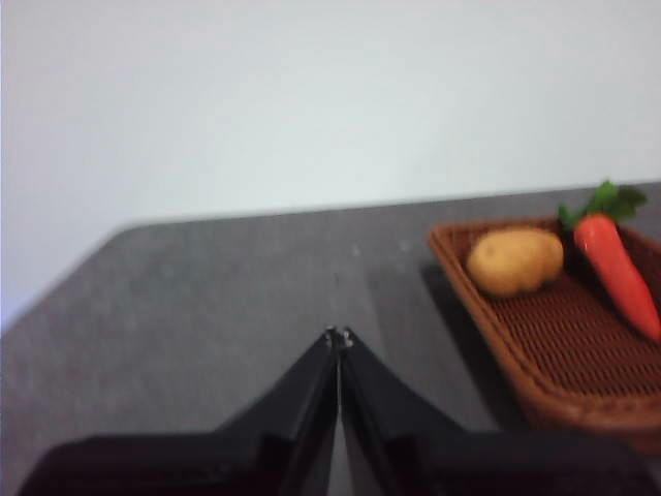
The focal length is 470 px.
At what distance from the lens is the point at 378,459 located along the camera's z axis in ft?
0.252

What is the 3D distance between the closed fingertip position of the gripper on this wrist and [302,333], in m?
0.304

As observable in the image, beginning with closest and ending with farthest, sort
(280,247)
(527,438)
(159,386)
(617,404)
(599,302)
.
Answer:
(527,438), (617,404), (159,386), (599,302), (280,247)

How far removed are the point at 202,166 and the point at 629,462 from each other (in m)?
0.740

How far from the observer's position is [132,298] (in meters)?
0.517

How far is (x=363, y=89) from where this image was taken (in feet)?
2.338

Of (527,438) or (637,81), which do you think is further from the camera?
(637,81)

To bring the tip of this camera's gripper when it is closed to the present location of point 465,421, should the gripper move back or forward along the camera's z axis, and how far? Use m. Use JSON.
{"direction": "forward", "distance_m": 0.186}

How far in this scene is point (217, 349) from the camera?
41.5 centimetres

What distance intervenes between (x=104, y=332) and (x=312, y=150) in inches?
16.33

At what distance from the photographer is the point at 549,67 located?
71.9cm

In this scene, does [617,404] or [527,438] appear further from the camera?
[617,404]

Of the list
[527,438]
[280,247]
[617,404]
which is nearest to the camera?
[527,438]

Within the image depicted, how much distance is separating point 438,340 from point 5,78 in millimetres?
688

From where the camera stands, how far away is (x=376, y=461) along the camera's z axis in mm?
79

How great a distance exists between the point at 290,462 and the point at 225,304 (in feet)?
1.422

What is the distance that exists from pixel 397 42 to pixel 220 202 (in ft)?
1.198

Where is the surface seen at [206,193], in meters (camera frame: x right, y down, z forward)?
(-0.212, -0.088, 0.753)

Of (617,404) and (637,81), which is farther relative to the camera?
(637,81)

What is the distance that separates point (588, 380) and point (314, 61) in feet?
1.836

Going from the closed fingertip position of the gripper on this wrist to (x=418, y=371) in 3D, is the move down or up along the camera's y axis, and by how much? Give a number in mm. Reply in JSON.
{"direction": "down", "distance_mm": 70}

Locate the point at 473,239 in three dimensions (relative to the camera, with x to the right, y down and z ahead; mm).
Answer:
(140, -10, 487)

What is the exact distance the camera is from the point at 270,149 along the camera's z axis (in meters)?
0.734

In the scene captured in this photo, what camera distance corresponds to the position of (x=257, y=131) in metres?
0.722

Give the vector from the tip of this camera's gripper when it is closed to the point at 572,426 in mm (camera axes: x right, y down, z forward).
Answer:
(118, 63, 105)

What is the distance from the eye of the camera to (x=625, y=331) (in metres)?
0.382

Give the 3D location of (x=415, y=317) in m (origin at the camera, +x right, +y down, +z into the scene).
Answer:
(0.073, 0.065, 0.443)
